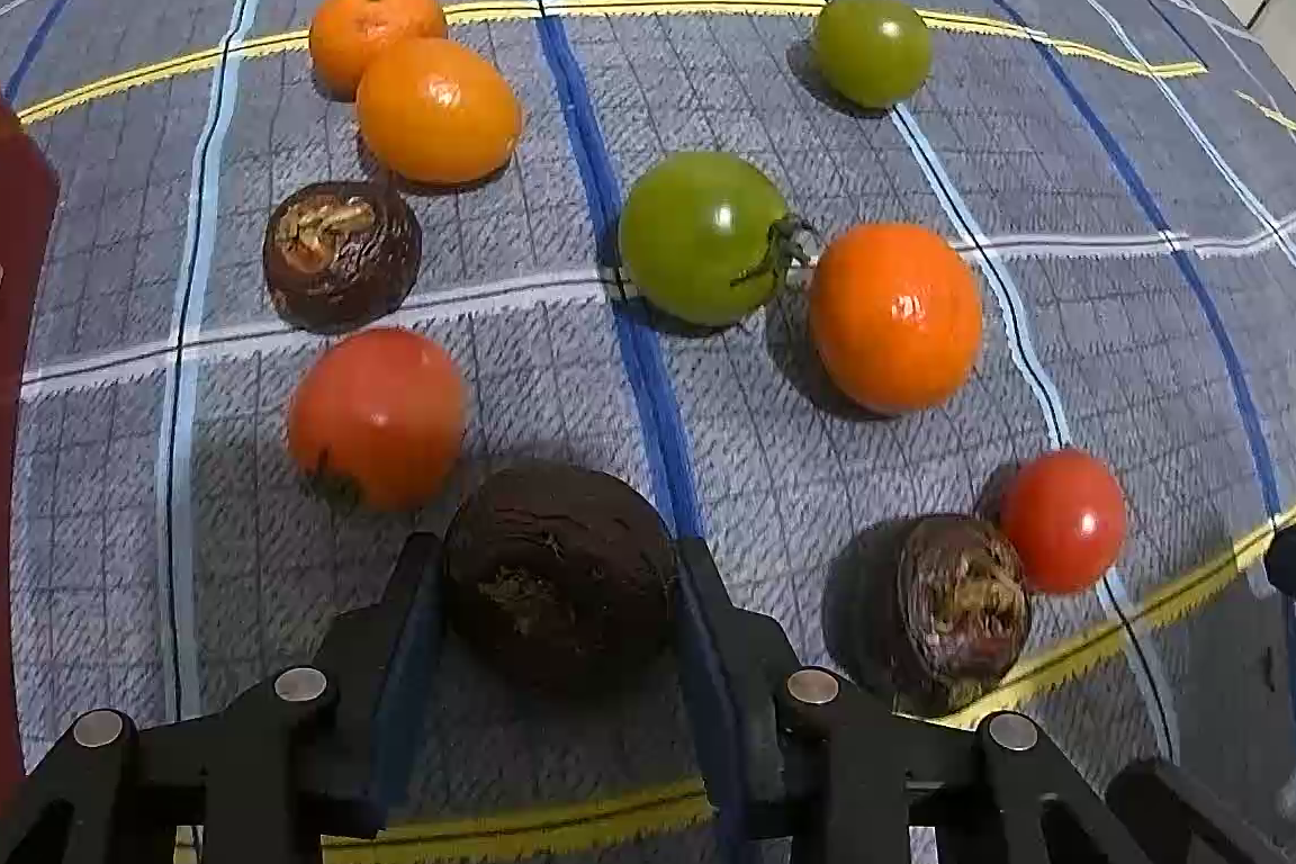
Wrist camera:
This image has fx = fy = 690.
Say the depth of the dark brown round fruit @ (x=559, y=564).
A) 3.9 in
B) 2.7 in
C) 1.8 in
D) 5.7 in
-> A
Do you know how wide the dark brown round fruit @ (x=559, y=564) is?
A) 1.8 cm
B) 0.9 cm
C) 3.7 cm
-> C
